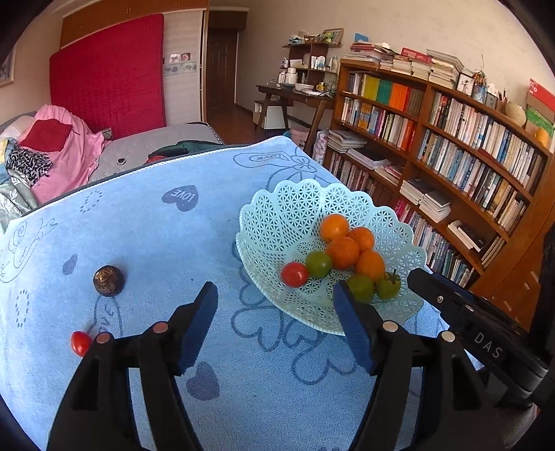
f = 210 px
Operator: Camera distance of the spot at [181, 204]? A rough figure will do.
Robot: Approximately 0.31 m
Operator: From the spot at [173, 158], how far is the spot at [348, 81]? A rough figure will do.
Robot: Approximately 1.65 m
Operator: Find the distance between the spot at [451, 273] and the spot at [181, 204]. A rough figure will do.
Robot: Approximately 1.48 m
Operator: From where the camera stands, is the spot at [303, 125] or the spot at [436, 270] closer?
Robot: The spot at [436, 270]
Operator: More than 1 m between the camera and the spot at [173, 158]? (yes/no)
Robot: No
Operator: What is the depth value of the spot at [348, 81]? A rough figure will do.
Robot: Approximately 1.38 m
